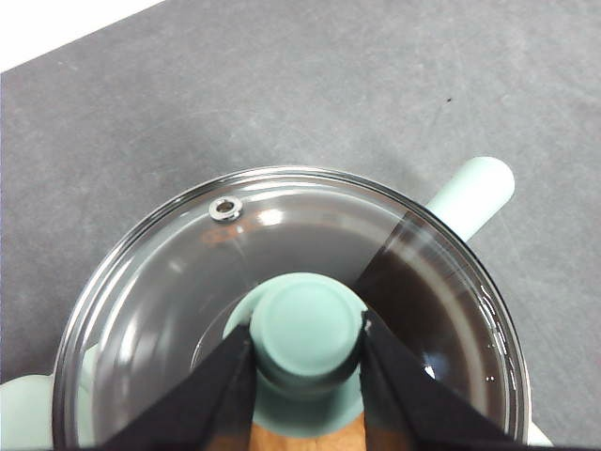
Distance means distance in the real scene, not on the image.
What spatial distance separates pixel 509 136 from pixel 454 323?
0.983 ft

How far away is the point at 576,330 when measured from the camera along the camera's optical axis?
0.321 meters

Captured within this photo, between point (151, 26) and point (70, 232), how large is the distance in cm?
23.9

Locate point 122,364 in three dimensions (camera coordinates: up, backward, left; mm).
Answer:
(-48, -148, 64)

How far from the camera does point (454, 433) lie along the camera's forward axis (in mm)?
69

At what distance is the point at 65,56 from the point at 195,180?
201mm

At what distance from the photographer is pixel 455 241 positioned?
17.1 cm

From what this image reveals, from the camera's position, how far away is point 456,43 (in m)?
0.453

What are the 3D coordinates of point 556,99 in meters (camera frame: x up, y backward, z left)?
(0.126, -0.424, -0.246)

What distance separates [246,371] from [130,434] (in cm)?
3.5

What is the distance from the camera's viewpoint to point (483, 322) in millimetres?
158

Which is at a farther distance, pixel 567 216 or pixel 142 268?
pixel 567 216

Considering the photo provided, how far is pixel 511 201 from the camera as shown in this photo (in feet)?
1.214

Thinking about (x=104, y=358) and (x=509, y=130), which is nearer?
(x=104, y=358)

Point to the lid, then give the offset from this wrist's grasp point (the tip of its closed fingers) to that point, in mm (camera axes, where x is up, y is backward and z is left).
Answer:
(179, 283), offset (8, -40, 50)

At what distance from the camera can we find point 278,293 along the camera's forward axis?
11.5 cm

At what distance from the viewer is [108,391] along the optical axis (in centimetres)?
14.4

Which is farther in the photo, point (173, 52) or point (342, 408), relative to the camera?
point (173, 52)
